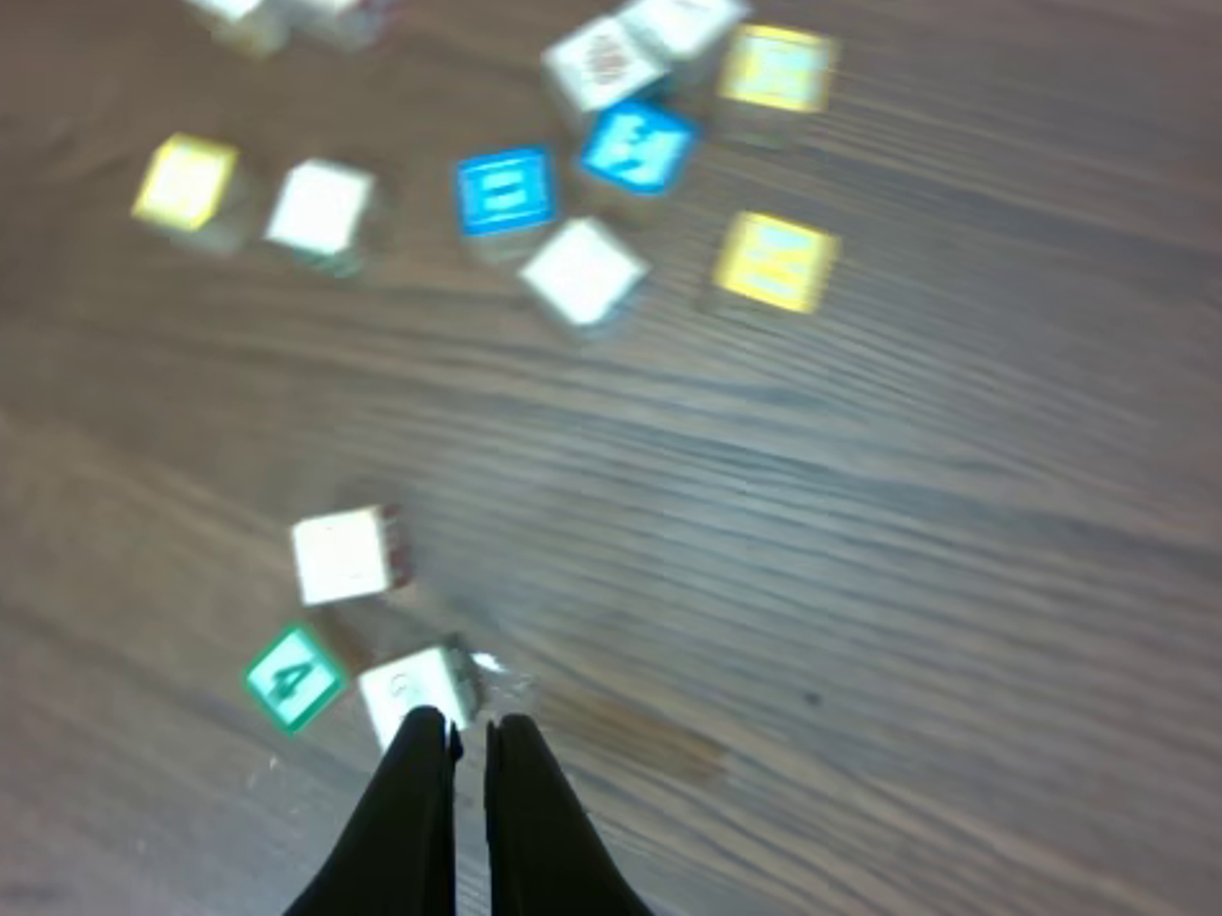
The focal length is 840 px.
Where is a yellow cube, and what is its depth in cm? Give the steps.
Position in the image: (775, 250)
Endpoints: (725, 250), (823, 279)
Apparent size = sqrt((823 - 725)^2 + (279 - 250)^2) = 102 px
Actual size ≈ 3.4 cm
Distance from the camera = focal length * actual size / apparent size = 840 * 3.4 / 102 = 28.0 cm
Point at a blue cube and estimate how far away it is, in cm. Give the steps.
Position in the image: (639, 145)
Endpoints: (593, 131), (679, 166)
Apparent size = sqrt((679 - 593)^2 + (166 - 131)^2) = 93 px
Actual size ≈ 3.4 cm
Distance from the camera = focal length * actual size / apparent size = 840 * 3.4 / 93 = 30.7 cm
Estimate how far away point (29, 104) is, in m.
0.373
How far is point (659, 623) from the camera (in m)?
0.305
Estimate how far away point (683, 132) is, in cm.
29.6
